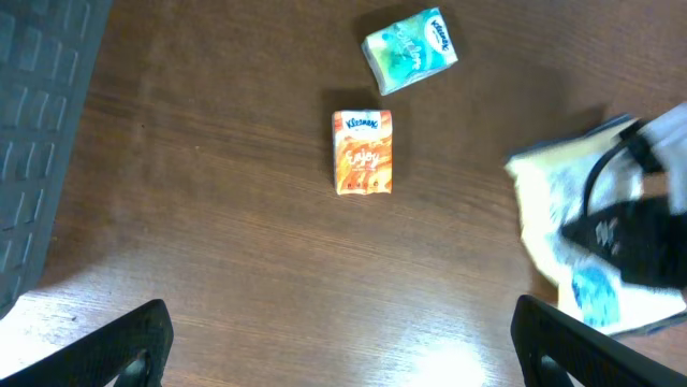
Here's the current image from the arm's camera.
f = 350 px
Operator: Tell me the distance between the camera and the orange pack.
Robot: approximately 30.8 centimeters
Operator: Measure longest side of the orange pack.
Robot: approximately 7.3 centimeters
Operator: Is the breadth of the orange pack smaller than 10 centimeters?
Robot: yes
